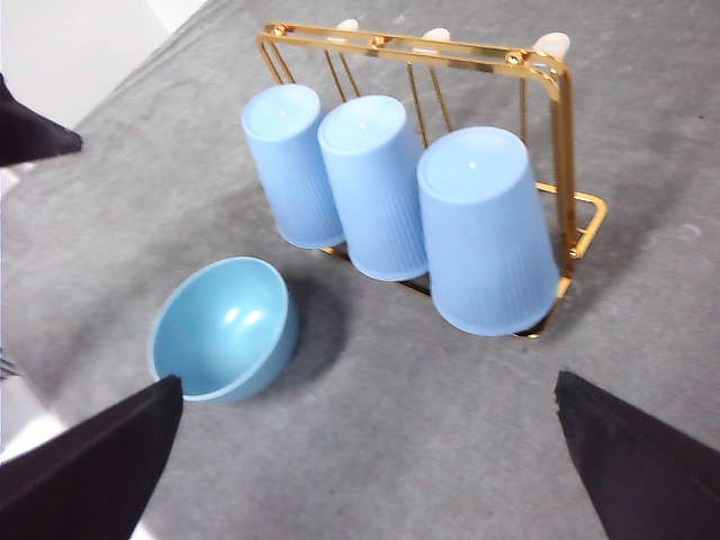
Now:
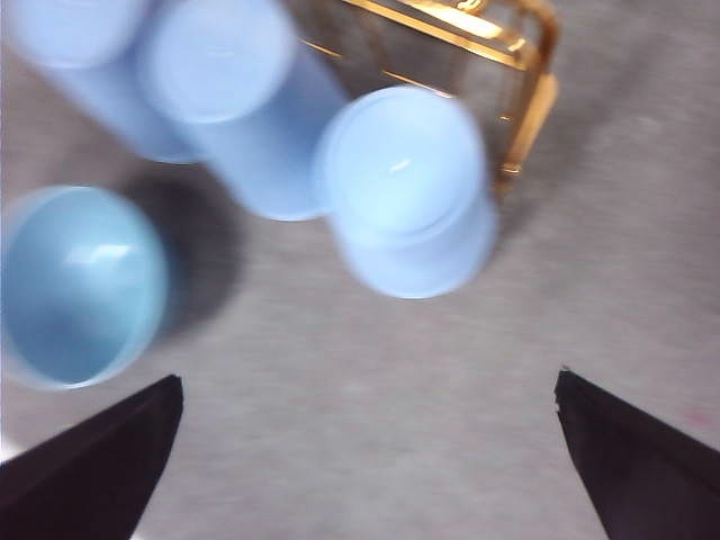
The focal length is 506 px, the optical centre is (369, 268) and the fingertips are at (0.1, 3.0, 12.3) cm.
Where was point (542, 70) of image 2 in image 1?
[569, 108]
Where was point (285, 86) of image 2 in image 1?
[396, 140]
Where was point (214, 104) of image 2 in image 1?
[351, 145]
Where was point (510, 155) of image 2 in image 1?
[570, 238]
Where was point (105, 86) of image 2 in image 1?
[285, 158]
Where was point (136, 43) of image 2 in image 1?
[312, 129]
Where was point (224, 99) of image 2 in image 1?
[358, 143]
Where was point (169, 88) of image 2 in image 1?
[326, 138]
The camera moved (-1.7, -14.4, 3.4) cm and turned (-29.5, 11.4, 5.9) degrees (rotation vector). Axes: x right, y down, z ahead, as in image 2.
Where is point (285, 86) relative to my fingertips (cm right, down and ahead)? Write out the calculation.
Same point in image 1: (396, 140)
Lens distortion: small
With the camera's turn undone = (396, 140) rotated by (29.5, -11.4, -5.9) degrees = (249, -218)
Shift in y = -218 - 86 = -304 px
Pixels from centre = -218 - 268 = -486 px
Depth = (focal length · move down - pixels from centre · move ahead) / shift = (506 · (-14.4) - (-486) · 3.4) / (-304) = (-7286.4 - (-1652.4)) / (-304) = -5634 / (-304) = 18.5 cm
Right of the camera = (x - centre x) · depth / focal length = (285 - 369) · 18.5 / 506 = -3.1 cm
Down from the camera = (y - centre y) · depth / focal length = (86 - 268) · 18.5 / 506 = -6.7 cm
Offset = (right, down, depth) - fingertips = (-3.1, -6.7, 18.5) - (0.1, 3.0, 12.3) = (-3.2, -9.7, 6.2) cm
Would the fingertips close on that exact spot? no
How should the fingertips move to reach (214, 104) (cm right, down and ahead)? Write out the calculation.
Same point in image 1: (351, 145)
Lens distortion: small
With the camera's turn undone = (351, 145) rotated by (29.5, -11.4, -5.9) degrees = (187, -209)
Shift in y = -209 - 104 = -313 px
Pixels from centre = -209 - 268 = -477 px
Depth = (focal length · move down - pixels from centre · move ahead) / shift = (506 · (-14.4) - (-477) · 3.4) / (-313) = (-7286.4 - (-1621.8)) / (-313) = -5664.6 / (-313) = 18.1 cm
Right of the camera = (x - centre x) · depth / focal length = (214 - 369) · 18.1 / 506 = -5.5 cm
Down from the camera = (y - centre y) · depth / focal length = (104 - 268) · 18.1 / 506 = -5.9 cm
Offset = (right, down, depth) - fingertips = (-5.5, -5.9, 18.1) - (0.1, 3.0, 12.3) = (-5.6, -8.9, 5.8) cm
Would the fingertips close on that exact spot? no
